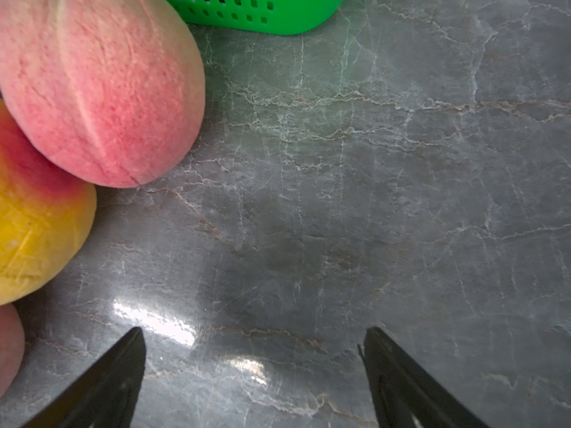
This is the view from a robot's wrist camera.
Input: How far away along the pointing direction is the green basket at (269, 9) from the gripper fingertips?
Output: around 78 millimeters
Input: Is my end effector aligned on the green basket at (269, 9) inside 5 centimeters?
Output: no
